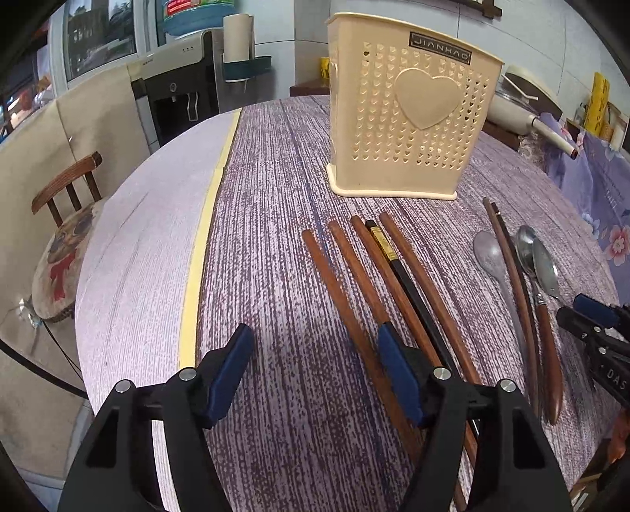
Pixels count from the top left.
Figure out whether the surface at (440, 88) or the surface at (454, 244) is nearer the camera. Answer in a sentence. The surface at (440, 88) is closest.
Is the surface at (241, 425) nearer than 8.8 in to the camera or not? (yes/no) yes
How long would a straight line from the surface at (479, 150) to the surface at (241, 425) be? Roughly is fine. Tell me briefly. Roughly 19 in.
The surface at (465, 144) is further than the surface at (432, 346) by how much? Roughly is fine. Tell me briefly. by 2 in
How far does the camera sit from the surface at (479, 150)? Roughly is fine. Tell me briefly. 13 in.
